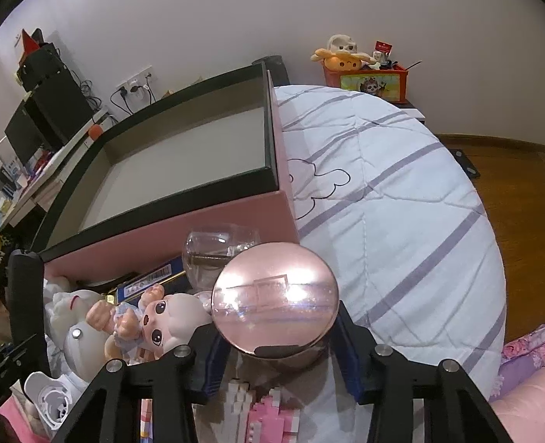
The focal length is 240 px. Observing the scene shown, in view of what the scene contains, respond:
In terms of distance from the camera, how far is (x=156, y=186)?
0.23 metres

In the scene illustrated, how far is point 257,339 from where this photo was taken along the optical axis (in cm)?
7.4

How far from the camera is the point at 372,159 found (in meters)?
0.17

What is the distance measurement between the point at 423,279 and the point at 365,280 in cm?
3.4

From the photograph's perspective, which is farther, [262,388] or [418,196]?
[418,196]

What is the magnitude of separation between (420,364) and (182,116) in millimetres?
354

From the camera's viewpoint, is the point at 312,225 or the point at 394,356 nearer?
the point at 394,356

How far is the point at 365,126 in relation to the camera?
0.669 feet

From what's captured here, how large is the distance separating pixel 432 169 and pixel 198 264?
0.592ft

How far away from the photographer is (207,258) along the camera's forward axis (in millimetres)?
123

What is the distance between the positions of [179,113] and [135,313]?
0.921 feet

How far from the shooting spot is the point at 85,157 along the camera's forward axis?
262 mm

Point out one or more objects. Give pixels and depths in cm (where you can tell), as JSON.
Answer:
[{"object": "box", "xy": [170, 167], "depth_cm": 24.5}, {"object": "pink brick model", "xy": [263, 426], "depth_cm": 7.0}, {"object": "big-eyed doll", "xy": [158, 322], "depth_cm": 9.9}, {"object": "clear glass jar", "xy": [224, 248]}, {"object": "round rose-gold tin", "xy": [276, 303], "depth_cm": 8.2}]

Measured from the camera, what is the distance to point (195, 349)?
0.07 meters

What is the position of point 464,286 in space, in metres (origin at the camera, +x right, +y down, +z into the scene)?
(0.107, 0.033, 0.097)

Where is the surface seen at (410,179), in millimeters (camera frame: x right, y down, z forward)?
(100, -33, 153)

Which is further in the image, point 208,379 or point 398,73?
point 398,73

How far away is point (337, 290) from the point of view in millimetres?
85
